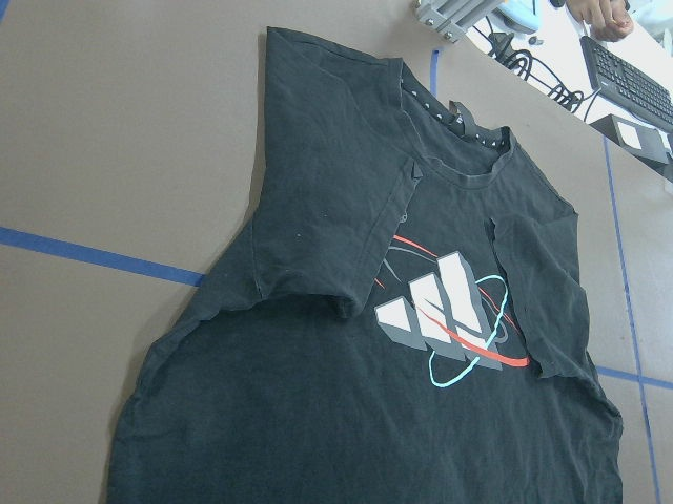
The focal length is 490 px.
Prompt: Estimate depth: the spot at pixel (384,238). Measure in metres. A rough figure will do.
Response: It's about 0.46 m away.

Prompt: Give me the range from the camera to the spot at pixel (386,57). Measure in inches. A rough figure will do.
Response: Estimated at 21 in.

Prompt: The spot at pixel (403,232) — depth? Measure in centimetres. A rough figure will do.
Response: I'd estimate 48 cm.

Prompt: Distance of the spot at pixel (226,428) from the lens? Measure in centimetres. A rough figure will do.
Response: 33 cm.

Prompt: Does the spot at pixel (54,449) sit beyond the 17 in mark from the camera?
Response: No

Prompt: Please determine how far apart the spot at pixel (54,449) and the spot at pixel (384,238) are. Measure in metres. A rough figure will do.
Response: approx 0.30 m

